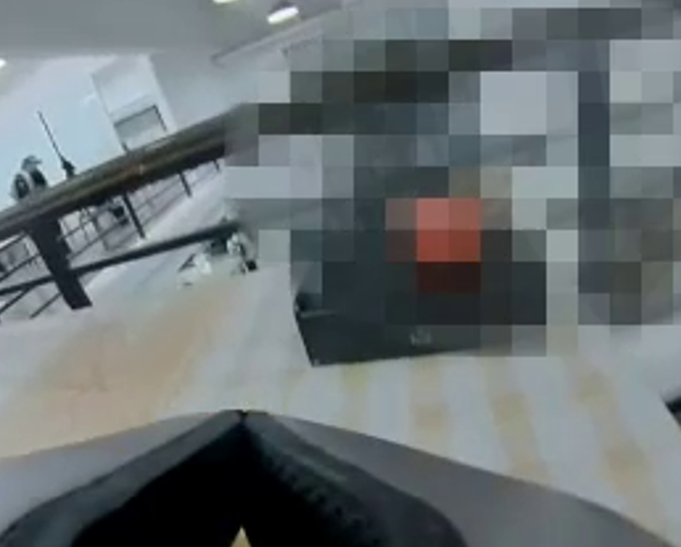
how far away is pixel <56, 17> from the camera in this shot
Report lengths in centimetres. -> 250.7 centimetres
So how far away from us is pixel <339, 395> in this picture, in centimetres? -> 40.3 centimetres
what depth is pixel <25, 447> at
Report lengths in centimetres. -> 40.2 centimetres
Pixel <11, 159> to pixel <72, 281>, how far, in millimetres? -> 5719 millimetres
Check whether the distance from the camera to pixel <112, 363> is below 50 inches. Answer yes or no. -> Yes
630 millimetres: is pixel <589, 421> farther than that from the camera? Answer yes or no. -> No
